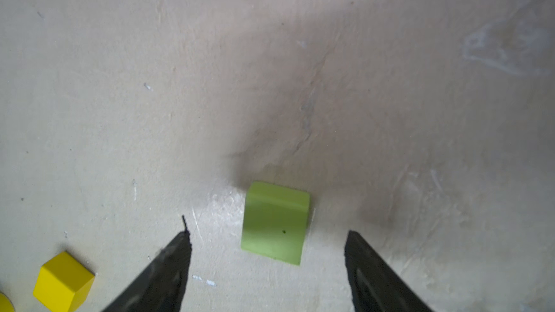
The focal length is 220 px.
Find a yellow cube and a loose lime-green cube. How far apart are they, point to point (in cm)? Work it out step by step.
Yellow cube: pixel (64, 283), depth: about 14.7 cm
Loose lime-green cube: pixel (275, 224), depth: about 10.1 cm
Gap across the image: about 15.4 cm
Depth gap = 14.7 - 10.1 = 4.6 cm
Total distance = sqrt(gap across the image^2 + depth gap^2) = sqrt(15.4^2 + 4.6^2) = 16.1 cm
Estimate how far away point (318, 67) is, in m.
0.10
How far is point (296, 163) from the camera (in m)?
0.11
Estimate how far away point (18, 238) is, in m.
0.17
